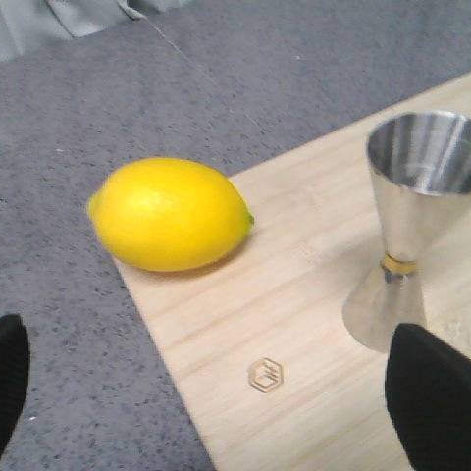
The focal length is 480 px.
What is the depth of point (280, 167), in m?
0.34
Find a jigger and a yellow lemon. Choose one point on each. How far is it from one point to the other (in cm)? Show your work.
Jigger: pixel (435, 161), depth ~ 18.8 cm
Yellow lemon: pixel (165, 213), depth ~ 24.6 cm
Offset across the image ~ 11.2 cm
Depth offset = 24.6 - 18.8 = 5.8 cm
Distance = sqrt(offset across the image**2 + depth offset**2) = sqrt(11.2**2 + 5.8**2) = 12.6 cm
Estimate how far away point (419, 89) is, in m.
0.42
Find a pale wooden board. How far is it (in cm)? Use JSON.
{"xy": [269, 301], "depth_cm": 26.7}
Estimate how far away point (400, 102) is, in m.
0.41
